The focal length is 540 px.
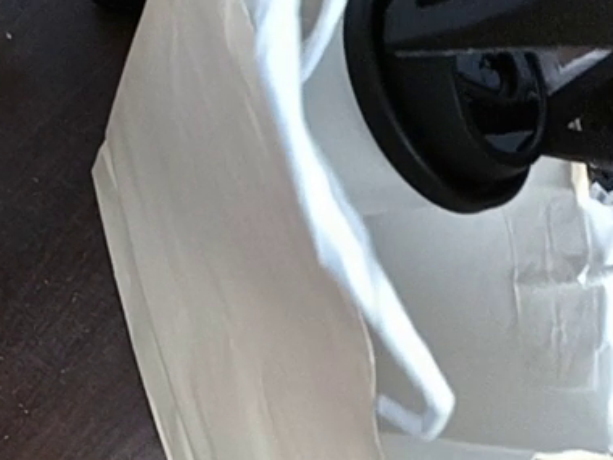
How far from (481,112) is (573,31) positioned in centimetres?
6.3

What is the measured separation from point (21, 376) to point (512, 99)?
0.368 metres

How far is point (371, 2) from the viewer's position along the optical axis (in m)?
0.147

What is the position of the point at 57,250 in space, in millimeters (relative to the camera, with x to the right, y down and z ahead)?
(-185, 15, 374)

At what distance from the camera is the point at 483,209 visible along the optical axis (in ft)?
0.534

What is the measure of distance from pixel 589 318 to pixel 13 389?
37.4cm

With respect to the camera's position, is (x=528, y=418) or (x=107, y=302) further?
(x=107, y=302)

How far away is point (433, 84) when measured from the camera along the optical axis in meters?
0.139

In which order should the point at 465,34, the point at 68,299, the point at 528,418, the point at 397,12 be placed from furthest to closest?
the point at 68,299 > the point at 528,418 > the point at 397,12 > the point at 465,34

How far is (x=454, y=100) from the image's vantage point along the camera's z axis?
0.138 metres

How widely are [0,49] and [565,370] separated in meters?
0.455

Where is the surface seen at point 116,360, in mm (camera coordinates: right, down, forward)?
(-138, 94, 370)

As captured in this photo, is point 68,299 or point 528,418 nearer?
point 528,418

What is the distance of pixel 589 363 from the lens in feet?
0.604

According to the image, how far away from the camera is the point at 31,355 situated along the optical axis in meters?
0.358

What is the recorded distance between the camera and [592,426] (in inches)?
6.98

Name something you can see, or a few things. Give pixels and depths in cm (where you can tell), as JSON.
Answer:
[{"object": "black lid", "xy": [460, 108], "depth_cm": 13.9}, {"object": "paper bag", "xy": [250, 326]}]

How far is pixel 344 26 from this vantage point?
0.487 feet
